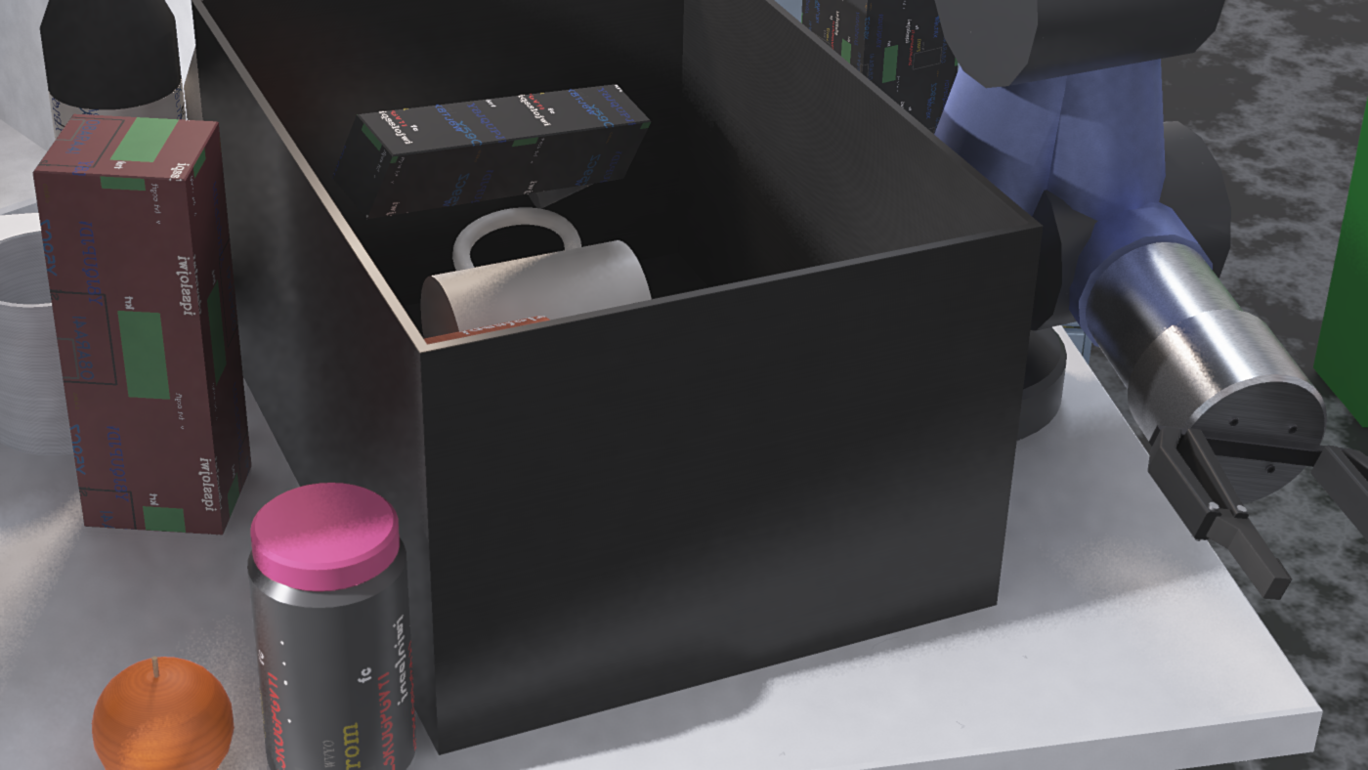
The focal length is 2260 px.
**the point at (1356, 50) or the point at (1178, 352) nearer to camera
Reply in plain English.**
Between the point at (1356, 50) and the point at (1178, 352), the one that comes first in depth is the point at (1178, 352).

**The point at (304, 420) and the jar at pixel (332, 630): which is further from the camera? Reply in plain English.**
Comparing the jar at pixel (332, 630) and the point at (304, 420), the more distant object is the point at (304, 420).

**How much distance separates the camera from the point at (30, 297)? Roughly is fine. Reply in plain English.**
From the viewpoint of this photo, the point at (30, 297) is 1.3 metres away.

**Give the depth of the box at pixel (488, 149) relative to the camera. Roughly is fine. Reply in plain English.**
The distance from the camera to the box at pixel (488, 149) is 1.2 metres.

**is the point at (262, 501) nearer to camera compared to the point at (793, 3)
(Y/N)**
Y.

**From where this photo was taken, how far away is the point at (838, 179)? Roughly is fine. Reply in plain English.**
From the lens, the point at (838, 179) is about 1.2 metres away.

